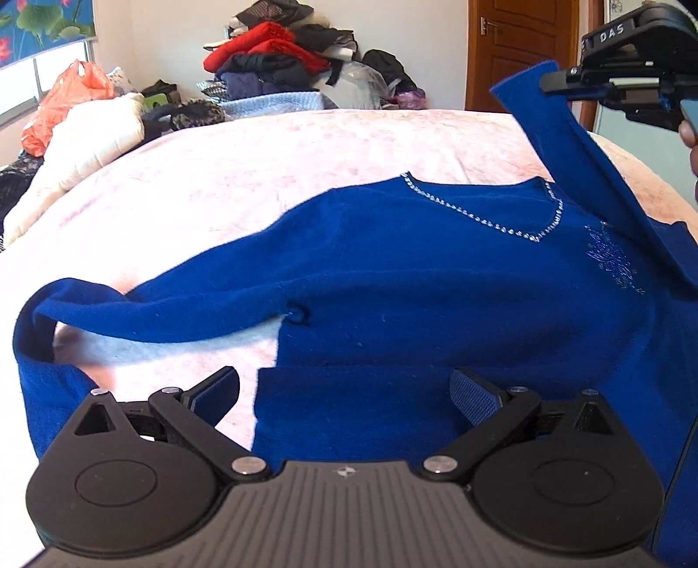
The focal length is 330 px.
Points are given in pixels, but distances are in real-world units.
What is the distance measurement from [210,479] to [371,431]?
0.379 feet

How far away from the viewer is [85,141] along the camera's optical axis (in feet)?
1.747

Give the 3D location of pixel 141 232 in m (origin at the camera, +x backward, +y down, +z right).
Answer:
(-0.333, -0.070, -0.244)

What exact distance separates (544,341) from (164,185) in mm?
514

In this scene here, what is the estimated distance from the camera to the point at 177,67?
1979 mm

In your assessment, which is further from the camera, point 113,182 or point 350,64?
point 350,64

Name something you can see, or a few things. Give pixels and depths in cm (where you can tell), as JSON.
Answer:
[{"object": "white quilted pillow", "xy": [87, 144], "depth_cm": 53.5}, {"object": "wooden door", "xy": [518, 48], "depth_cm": 160.7}, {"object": "blue sweater", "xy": [414, 279], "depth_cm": 22.3}, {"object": "orange bag", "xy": [65, 100]}, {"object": "pink bedspread", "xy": [261, 175], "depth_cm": 41.5}]

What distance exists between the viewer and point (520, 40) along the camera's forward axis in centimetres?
156.0

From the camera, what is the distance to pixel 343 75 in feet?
5.321

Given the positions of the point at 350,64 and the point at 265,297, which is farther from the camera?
the point at 350,64

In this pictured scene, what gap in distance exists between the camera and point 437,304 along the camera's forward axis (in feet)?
0.702

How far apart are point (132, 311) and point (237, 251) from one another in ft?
0.353

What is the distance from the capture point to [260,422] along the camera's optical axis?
0.534 feet

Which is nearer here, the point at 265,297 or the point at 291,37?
the point at 265,297

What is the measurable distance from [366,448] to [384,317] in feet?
0.288

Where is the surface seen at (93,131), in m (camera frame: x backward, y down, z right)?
(-0.542, -0.386, -0.612)

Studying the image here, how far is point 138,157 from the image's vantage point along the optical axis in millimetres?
548

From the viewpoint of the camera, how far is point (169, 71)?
1.999 meters
